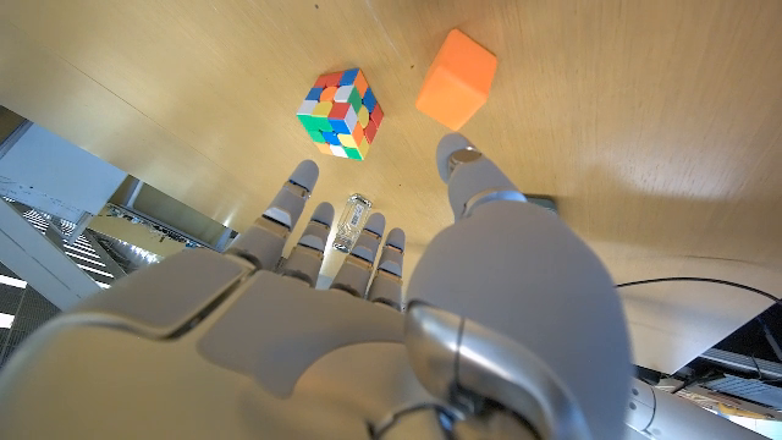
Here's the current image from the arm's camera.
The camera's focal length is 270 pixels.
- Say the depth of the orange block seen at (x=455, y=78). In mm, please. Use a full sentence.
- The camera sees the orange block seen at (x=455, y=78) at a depth of 193 mm.
- which of the cube seen at (x=340, y=113) and the salt shaker seen at (x=356, y=218) does the camera see from farther away
Use a full sentence.
- As for the cube seen at (x=340, y=113) and the salt shaker seen at (x=356, y=218), the farther away is the salt shaker.
- open gripper how much for the orange block seen at (x=455, y=78), in mm? Use a full sentence.
- Width-wise, the orange block seen at (x=455, y=78) comes in at 46 mm.
- Width of the cube seen at (x=340, y=113) greater than 40 mm?
- Yes.
- Quick check: how far is the cube seen at (x=340, y=113) from the salt shaker seen at (x=356, y=218), in mm? Use a full sentence.
- Taking depth into account, the cube seen at (x=340, y=113) and the salt shaker seen at (x=356, y=218) are 262 mm apart.
